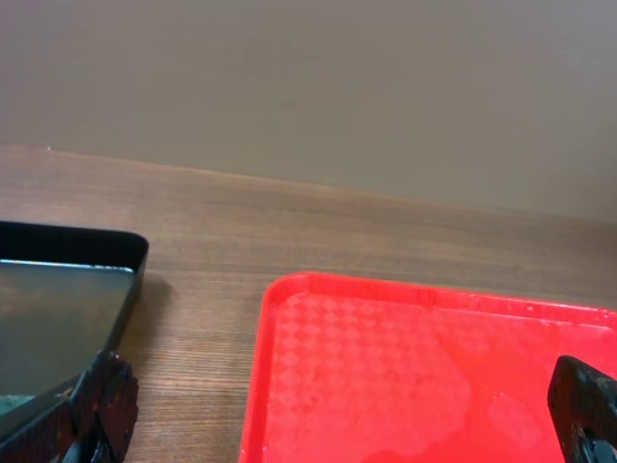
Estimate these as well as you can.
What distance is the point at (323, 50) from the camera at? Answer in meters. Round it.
About 0.52 meters.

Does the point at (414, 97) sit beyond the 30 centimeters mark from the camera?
Yes

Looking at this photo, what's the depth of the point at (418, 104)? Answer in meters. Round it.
The depth is 0.57 meters.

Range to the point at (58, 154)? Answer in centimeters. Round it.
Approximately 56 centimeters.

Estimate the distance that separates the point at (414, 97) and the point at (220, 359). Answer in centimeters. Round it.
I get 43 centimeters.

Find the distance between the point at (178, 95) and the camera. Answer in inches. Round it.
The camera is 21 inches from the point at (178, 95).

